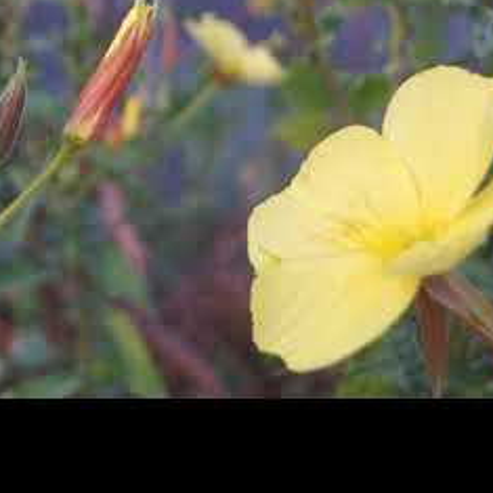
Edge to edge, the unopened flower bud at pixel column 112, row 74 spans 0.8 centimetres.
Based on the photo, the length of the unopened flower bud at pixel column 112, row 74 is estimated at 3.9 centimetres.
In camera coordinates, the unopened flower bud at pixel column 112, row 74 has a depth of 44.7 centimetres.
